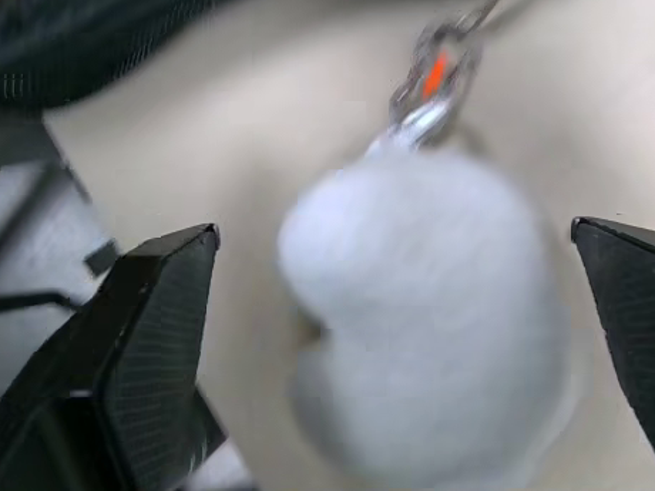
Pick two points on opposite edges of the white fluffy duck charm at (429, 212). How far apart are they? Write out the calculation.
True size ≈ 4.6 cm
Edges: (288, 215), (533, 210)
Apparent size = √((533 − 288)² + (215 − 210)²) = 245 px
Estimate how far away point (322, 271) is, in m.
0.092
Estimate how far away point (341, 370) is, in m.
0.095
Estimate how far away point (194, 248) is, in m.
0.091
